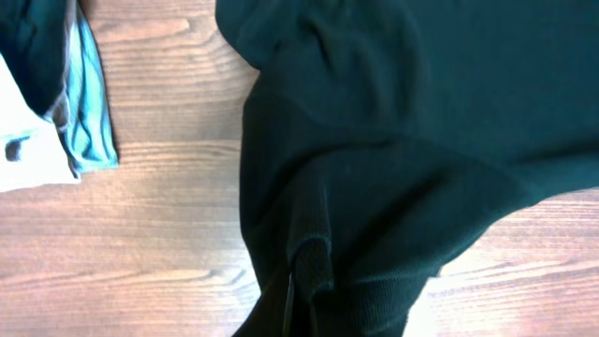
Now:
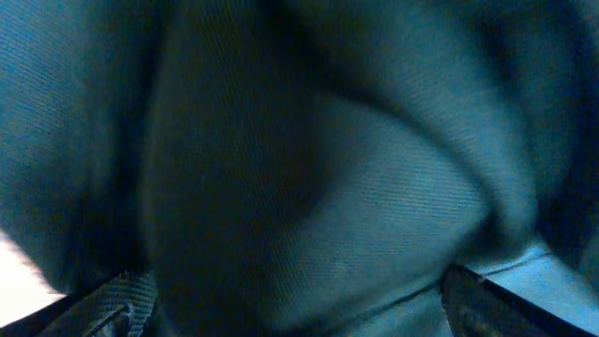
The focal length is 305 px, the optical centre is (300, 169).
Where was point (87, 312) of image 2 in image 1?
on the gripper
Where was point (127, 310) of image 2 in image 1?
on the gripper
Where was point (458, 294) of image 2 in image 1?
on the gripper
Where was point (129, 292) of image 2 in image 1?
on the gripper
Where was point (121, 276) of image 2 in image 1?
on the gripper
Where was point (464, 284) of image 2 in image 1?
on the gripper
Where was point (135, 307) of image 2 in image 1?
on the gripper
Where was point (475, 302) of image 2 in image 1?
on the gripper
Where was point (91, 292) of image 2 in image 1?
on the gripper
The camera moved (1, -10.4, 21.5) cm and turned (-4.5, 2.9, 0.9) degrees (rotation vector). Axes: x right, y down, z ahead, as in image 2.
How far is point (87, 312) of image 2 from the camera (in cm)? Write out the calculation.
Match in image 1: it moves with the camera, so can't triangulate
Depth: about 6.6 cm
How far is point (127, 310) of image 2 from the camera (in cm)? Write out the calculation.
Match in image 1: it moves with the camera, so can't triangulate
Depth: about 8.1 cm
